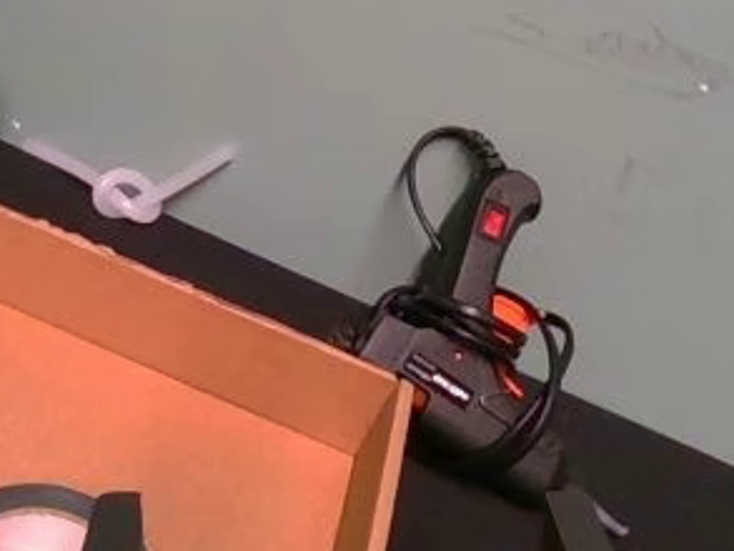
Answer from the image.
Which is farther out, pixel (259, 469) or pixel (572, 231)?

Pixel (572, 231)

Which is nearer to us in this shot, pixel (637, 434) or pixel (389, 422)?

Pixel (389, 422)

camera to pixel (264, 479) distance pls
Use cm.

34.0 centimeters

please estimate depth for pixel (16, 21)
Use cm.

41.8 centimeters

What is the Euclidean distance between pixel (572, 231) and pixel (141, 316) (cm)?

17.9 centimeters

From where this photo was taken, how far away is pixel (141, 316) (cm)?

35.1 centimeters

